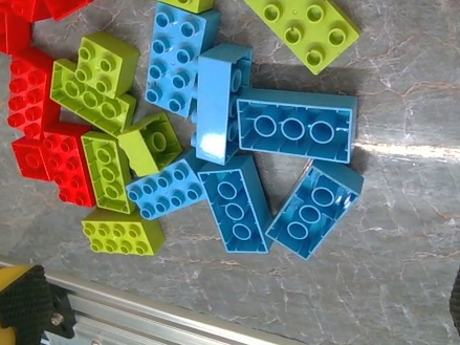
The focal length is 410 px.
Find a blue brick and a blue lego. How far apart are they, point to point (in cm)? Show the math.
Blue brick: pixel (183, 34), depth ≈ 22.6 cm
Blue lego: pixel (328, 188), depth ≈ 23.1 cm
Offset across the image ≈ 11.8 cm
Depth offset = 23.1 − 22.6 = 0.5 cm
Straight-line distance = √(offset across the image² + depth offset²) = √(11.8² + 0.5²) = 11.8 cm
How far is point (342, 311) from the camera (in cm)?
29.7
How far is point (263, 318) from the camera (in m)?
0.332
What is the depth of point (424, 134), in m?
0.222
